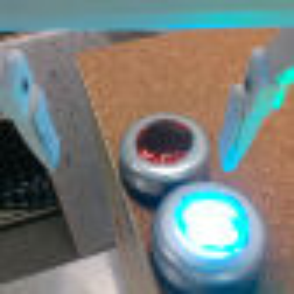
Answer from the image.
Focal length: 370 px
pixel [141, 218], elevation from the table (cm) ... 0
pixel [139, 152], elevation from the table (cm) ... 4
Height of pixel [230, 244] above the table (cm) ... 4
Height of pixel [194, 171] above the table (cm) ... 3
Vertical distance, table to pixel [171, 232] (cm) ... 4
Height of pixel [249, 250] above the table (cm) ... 4
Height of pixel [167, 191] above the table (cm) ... 2
